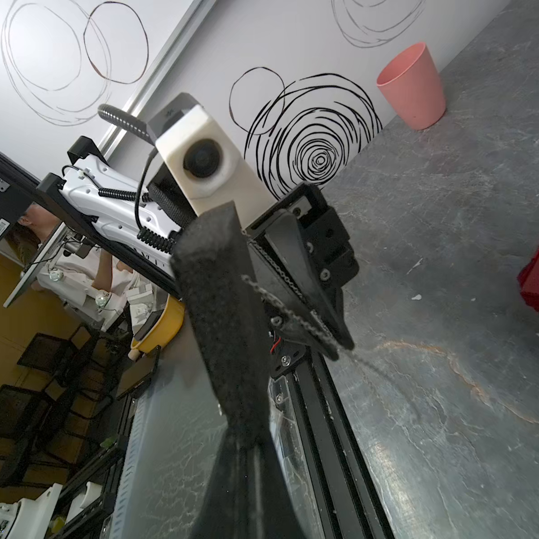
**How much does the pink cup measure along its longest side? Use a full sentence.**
Lengthwise, the pink cup comes in at around 0.119 meters.

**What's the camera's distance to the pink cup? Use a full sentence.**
The distance between the lens and the pink cup is 0.452 meters.

